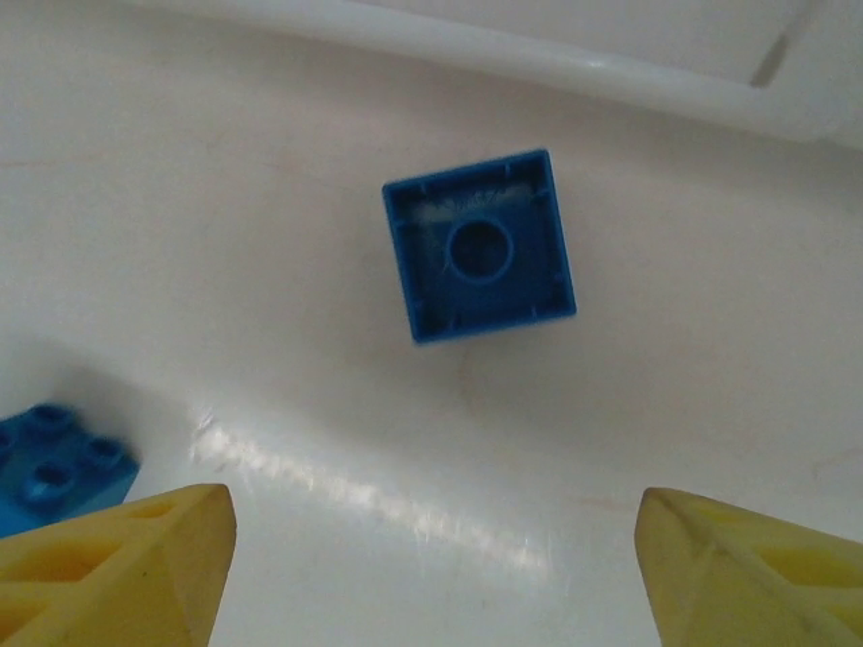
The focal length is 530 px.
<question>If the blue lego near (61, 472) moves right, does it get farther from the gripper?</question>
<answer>no</answer>
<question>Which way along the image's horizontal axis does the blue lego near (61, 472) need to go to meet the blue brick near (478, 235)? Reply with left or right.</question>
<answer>right</answer>
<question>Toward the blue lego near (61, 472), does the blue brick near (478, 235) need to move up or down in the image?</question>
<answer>down</answer>
